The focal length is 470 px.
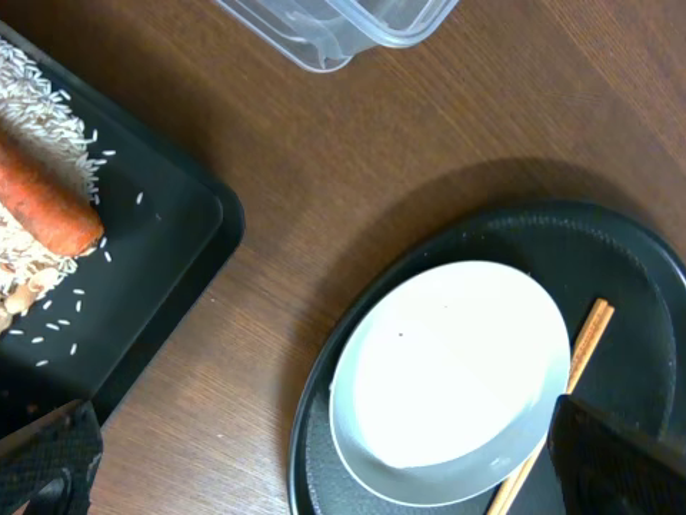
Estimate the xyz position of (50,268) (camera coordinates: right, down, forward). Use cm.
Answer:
(-16.1, 0.6, 24.9)

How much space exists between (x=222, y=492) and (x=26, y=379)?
148mm

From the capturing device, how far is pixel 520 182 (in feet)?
1.097

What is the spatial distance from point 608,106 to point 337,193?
0.213 metres

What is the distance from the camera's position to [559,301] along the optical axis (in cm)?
36.0

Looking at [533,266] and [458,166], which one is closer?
[458,166]

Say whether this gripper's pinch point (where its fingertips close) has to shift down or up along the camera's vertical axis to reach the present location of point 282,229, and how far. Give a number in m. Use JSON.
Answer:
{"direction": "up", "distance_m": 0.052}

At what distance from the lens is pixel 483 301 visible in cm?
33.8

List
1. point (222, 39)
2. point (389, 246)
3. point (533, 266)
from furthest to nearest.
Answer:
point (533, 266)
point (389, 246)
point (222, 39)

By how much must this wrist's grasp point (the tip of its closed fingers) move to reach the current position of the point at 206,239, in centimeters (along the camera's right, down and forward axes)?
(-7.9, -4.5, 18.4)

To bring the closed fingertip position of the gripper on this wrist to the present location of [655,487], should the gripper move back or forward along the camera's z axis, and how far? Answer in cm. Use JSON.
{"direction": "back", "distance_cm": 2.8}

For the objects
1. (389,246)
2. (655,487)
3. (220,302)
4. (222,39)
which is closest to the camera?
(655,487)

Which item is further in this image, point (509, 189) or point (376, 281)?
point (509, 189)

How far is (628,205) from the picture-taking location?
366 millimetres

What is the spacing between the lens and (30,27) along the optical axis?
0.233 meters

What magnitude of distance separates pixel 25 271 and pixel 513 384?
1.113ft

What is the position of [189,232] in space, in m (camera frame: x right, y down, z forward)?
(-0.092, -0.015, 0.275)

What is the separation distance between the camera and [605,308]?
37.0cm

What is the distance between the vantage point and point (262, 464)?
1.061 ft

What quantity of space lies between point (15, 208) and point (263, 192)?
0.130 meters

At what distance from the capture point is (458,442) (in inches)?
14.24

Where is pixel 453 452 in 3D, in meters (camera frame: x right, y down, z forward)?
(0.086, 0.152, 0.363)

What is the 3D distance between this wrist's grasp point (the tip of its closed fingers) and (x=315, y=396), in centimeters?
23.2

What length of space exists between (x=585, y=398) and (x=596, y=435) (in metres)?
0.357

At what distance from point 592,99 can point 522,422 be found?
0.813 feet

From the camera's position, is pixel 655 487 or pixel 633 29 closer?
pixel 655 487

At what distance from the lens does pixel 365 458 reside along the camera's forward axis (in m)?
0.336
